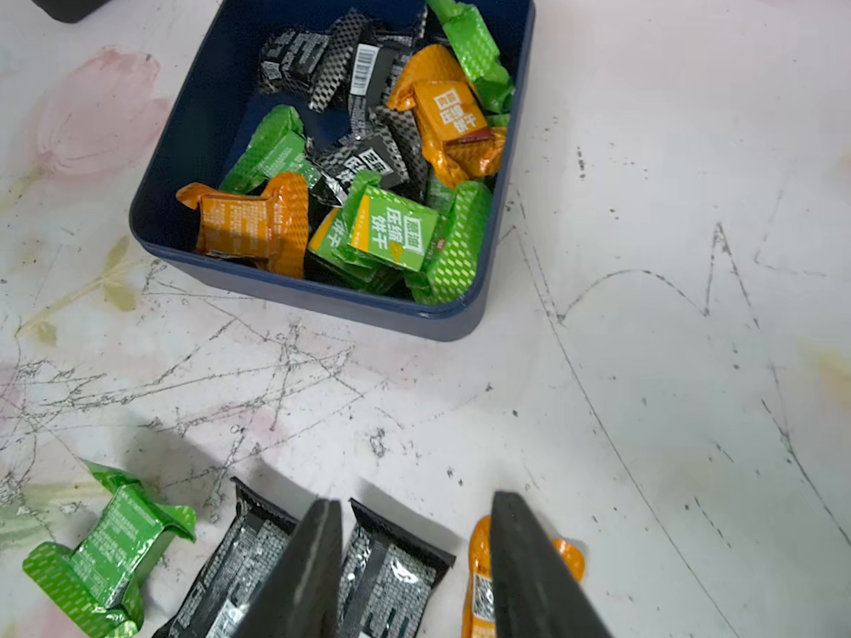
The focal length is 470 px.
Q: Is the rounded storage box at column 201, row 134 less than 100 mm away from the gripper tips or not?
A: No.
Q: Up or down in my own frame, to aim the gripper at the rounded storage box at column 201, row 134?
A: Up.
